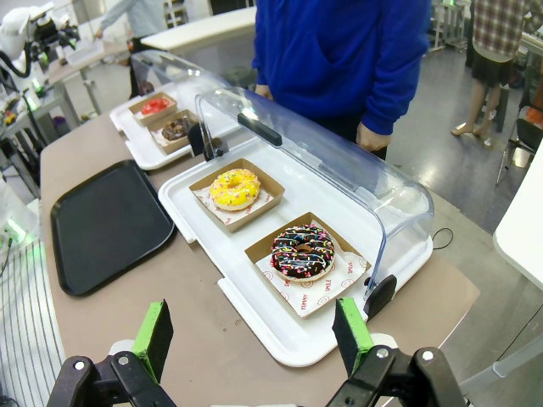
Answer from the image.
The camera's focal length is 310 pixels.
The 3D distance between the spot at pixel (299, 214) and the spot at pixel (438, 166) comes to 1665 mm.
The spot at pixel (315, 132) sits 409 mm from the camera.
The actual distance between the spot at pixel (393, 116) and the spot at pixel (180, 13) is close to 3868 mm.
